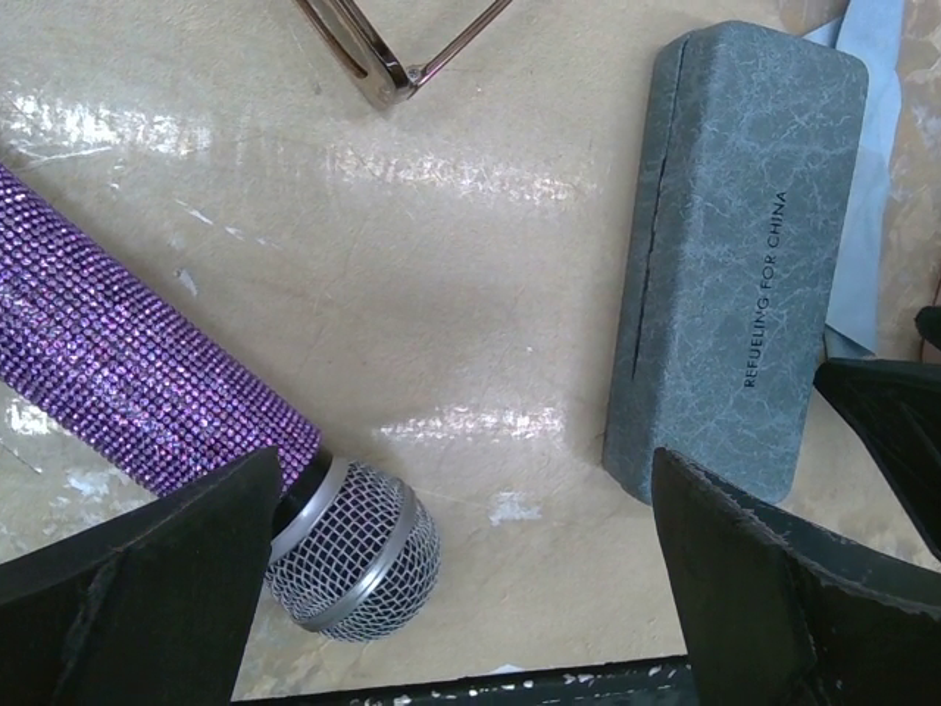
Q: How far apart sideways are the gripper tips and the closed blue-grey case near <741, 258>, and in what direction?
A: left by 8.8 centimetres
B: right by 8.8 centimetres
A: B
Q: Quick check: fingertips to the purple glitter microphone near <56, 316>, along the approach axis, how far?
A: 2.6 centimetres
B: 1.2 centimetres
A: A
Q: Operator question: is the purple glitter microphone near <56, 316> on the right of the gripper?
A: Yes
B: No
A: B
Q: Tool tip moves 20 centimetres along its heading. Still short of the closed blue-grey case near <741, 258> afterwards?
A: No
B: Yes
A: A
